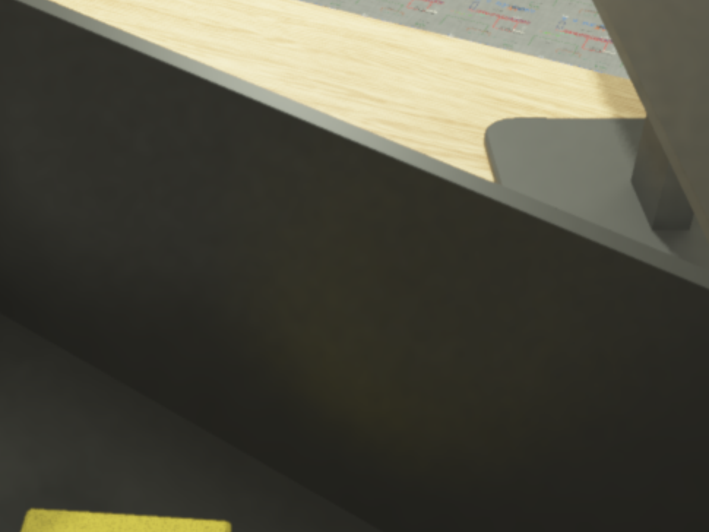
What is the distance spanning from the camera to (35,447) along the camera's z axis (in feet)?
2.163

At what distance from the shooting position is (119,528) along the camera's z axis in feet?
1.897

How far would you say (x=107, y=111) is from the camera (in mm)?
588

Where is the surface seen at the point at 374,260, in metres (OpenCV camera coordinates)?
(0.009, -0.002, 0.536)

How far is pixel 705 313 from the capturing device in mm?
453

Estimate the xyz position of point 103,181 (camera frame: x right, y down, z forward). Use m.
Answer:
(-0.122, -0.041, 0.617)

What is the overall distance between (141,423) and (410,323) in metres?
0.202

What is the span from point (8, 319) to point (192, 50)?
1.106ft

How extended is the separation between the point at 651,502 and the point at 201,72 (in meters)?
0.257

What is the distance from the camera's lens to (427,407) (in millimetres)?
564

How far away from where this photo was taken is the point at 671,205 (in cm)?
81.6

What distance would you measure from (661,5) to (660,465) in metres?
0.368

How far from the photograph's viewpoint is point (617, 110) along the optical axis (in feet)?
3.151

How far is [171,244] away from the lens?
2.004 ft

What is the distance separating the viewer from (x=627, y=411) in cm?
49.7

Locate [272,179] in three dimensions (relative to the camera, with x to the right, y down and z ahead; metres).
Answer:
(-0.035, -0.037, 0.546)
